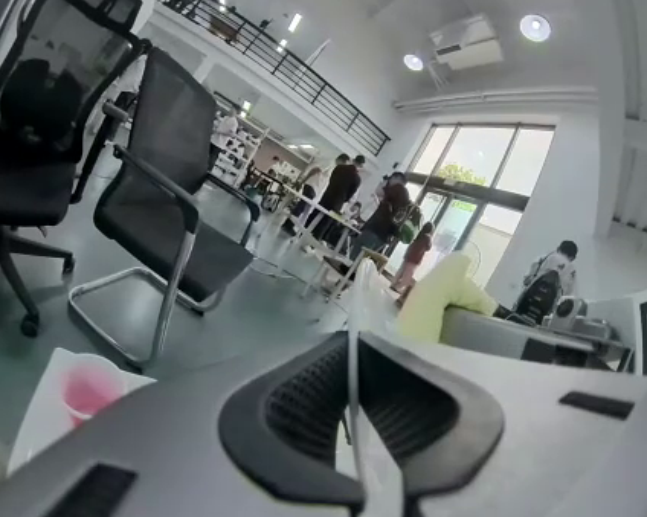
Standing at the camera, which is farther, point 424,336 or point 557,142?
point 557,142

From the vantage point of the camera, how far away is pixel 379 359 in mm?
88

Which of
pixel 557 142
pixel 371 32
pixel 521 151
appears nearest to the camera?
pixel 557 142

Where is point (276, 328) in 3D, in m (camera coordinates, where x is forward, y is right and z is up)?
(1.448, -0.293, -0.442)

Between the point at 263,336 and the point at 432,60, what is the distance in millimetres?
6406

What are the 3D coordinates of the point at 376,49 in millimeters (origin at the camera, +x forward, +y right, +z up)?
(4511, 1291, 5542)

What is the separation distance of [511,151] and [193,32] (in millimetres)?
7352

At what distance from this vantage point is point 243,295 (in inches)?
62.06

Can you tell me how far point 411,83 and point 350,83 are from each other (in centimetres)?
195.7

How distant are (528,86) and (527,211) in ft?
8.823

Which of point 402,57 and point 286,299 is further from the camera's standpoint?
point 402,57

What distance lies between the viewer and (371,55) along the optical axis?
15.098ft

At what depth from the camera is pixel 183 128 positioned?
75.8 centimetres

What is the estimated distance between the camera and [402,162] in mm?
5456

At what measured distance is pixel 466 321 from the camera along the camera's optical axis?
132mm

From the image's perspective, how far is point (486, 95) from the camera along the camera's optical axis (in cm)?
338.6

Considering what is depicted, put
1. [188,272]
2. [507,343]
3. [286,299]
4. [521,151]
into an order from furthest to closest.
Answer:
1. [521,151]
2. [286,299]
3. [188,272]
4. [507,343]

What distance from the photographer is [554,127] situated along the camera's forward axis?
2611 millimetres

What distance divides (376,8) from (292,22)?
86.79 inches

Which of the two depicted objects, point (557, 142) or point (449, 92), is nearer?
point (557, 142)

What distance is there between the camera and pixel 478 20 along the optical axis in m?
2.180

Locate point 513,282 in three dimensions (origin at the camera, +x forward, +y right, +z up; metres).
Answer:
(2.754, 2.747, -0.456)

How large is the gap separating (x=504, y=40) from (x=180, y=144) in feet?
19.021
